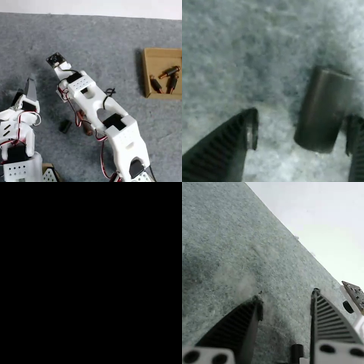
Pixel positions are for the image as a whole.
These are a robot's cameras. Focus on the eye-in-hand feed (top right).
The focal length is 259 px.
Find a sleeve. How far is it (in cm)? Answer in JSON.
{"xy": [324, 110], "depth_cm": 10.1}
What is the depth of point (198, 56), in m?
0.10
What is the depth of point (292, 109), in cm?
10.9
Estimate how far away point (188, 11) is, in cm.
10.2
